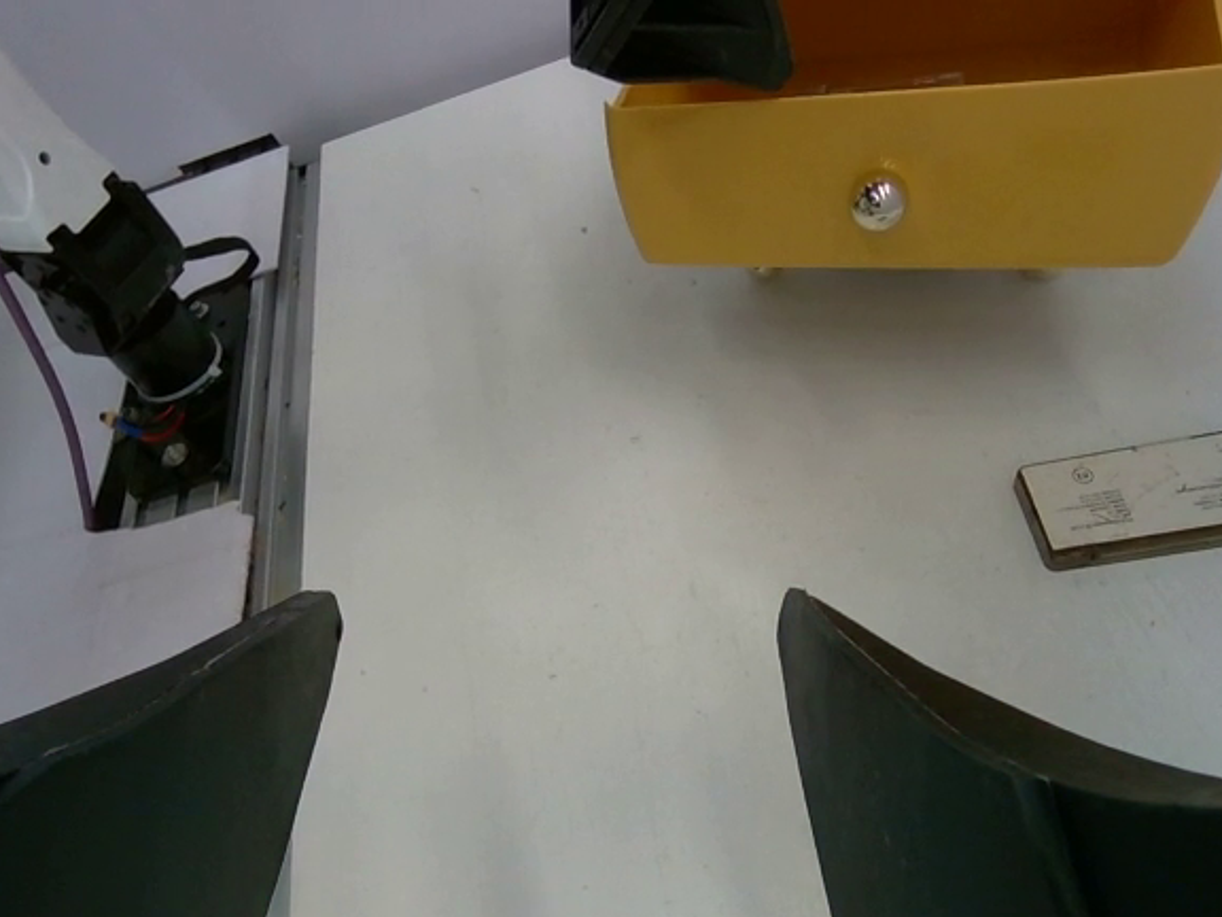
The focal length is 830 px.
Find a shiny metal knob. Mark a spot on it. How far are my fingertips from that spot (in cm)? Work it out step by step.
Where the fingertips would meet: at (557, 614), depth ≈ 14.9 cm
Shiny metal knob: at (881, 202), depth ≈ 31.7 cm
Ahead = object depth − fingertip depth = 31.7 − 14.9 = 16.8 cm
Right of the fingertips ≈ 11.7 cm
Down from the fingertips ≈ -13.9 cm
Total distance = √(ahead² + right² + down²) = √(16.8² + 11.7² + (-13.9)²) = 24.7 cm
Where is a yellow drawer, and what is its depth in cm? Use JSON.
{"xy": [1055, 139], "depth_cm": 28.8}
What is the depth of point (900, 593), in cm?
37.5
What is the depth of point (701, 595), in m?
0.400
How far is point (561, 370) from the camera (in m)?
0.510
